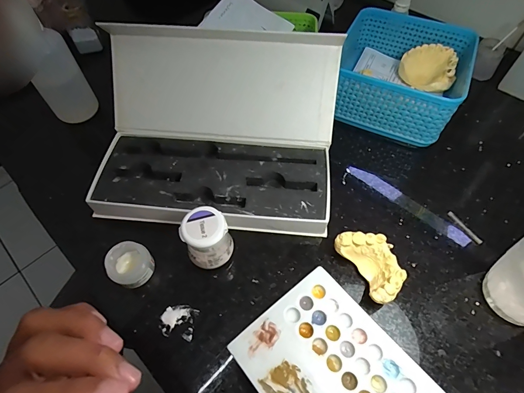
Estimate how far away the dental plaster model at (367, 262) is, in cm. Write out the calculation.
Endpoints: (343, 231), (394, 299)
Actual size ≈ 6.7 cm
Size in pixels = √((394 − 343)² + (299 − 231)²) = 85 px
Focal length ≈ 310 px
Depth = focal length × actual size / size in pixels = 310 × 6.7 / 85 = 24.4 cm
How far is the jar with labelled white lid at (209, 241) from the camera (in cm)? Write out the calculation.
Endpoints: (193, 209), (220, 266)
Actual size ≈ 5.1 cm
Size in pixels = √((220 − 193)² + (266 − 209)²) = 63 px
Depth = focal length × actual size / size in pixels = 310 × 5.1 / 63 = 25.1 cm
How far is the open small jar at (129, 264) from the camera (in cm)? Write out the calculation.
Endpoints: (103, 264), (154, 264)
Actual size ≈ 4.1 cm
Size in pixels = 154 − 103 = 51 px
Depth = focal length × actual size / size in pixels = 310 × 4.1 / 51 = 24.9 cm
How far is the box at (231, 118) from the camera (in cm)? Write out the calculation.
Endpoints: (85, 197), (329, 215)
Actual size ≈ 22.1 cm
Size in pixels = √((329 − 85)² + (215 − 197)²) = 245 px
Depth = focal length × actual size / size in pixels = 310 × 22.1 / 245 = 28.0 cm
